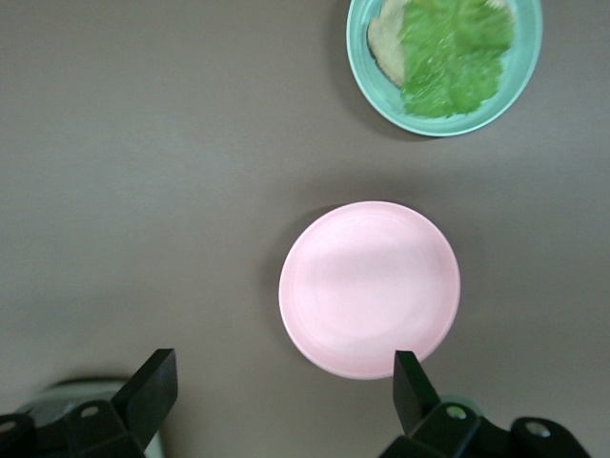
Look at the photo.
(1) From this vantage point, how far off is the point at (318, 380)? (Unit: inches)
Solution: approx. 17 in
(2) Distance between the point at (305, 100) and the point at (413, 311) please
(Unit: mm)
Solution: approx. 265 mm
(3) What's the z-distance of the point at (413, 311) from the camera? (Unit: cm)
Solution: approx. 43 cm
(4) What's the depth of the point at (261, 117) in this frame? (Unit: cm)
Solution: approx. 39 cm
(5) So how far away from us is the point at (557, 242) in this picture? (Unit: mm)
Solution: approx. 431 mm
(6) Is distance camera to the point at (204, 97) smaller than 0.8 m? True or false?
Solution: true
